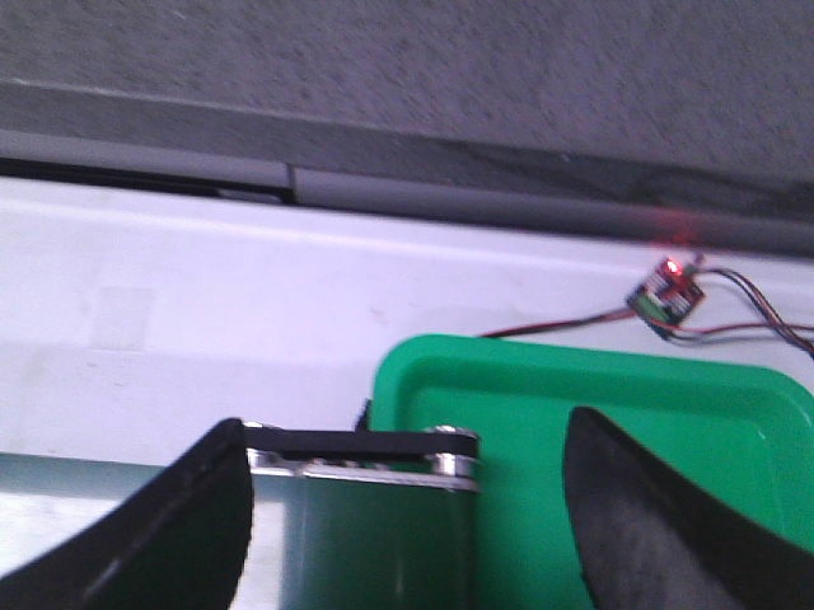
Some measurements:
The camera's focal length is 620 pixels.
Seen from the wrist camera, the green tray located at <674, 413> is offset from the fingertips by 6.2 inches right.
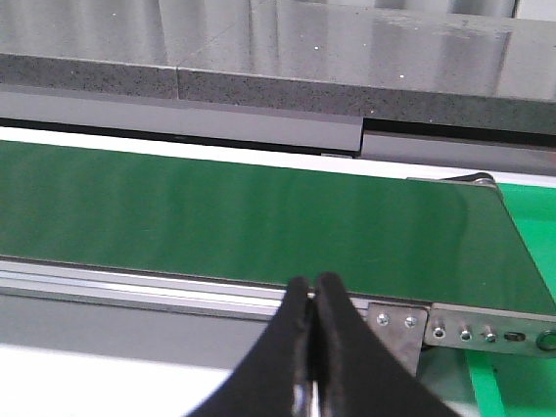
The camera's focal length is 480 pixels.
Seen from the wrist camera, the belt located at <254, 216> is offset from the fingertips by 1.7 inches left.
